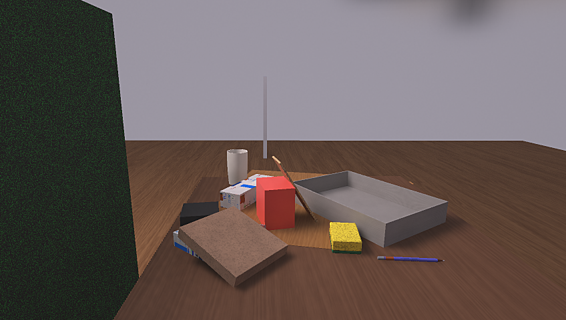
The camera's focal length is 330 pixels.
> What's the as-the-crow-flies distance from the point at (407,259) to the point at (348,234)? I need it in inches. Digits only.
5
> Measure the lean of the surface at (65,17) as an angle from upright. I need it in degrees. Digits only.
0
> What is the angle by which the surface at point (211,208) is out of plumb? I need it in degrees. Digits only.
90
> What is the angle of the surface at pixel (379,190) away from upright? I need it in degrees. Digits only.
0
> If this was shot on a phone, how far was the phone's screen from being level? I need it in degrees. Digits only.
76
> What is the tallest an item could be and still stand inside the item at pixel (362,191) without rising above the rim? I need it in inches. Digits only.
2
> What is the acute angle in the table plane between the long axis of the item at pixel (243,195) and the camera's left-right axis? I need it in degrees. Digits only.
64
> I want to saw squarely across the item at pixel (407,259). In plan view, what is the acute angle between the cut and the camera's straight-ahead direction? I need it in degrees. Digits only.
3
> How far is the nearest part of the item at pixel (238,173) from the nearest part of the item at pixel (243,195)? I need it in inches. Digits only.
2
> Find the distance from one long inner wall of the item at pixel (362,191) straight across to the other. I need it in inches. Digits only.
9
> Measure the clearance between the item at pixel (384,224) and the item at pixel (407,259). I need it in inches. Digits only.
2
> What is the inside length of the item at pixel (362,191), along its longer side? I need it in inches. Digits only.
13
